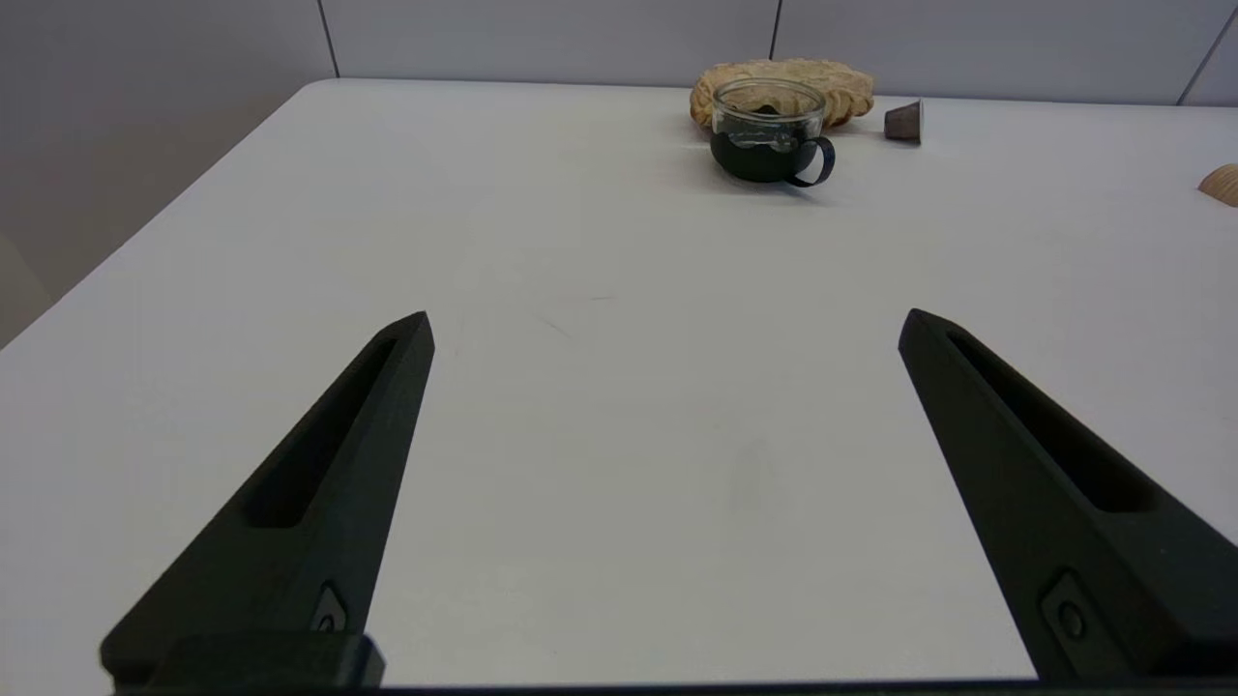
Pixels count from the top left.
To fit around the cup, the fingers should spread 2.8 inches.
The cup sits 16.2 inches from the camera.
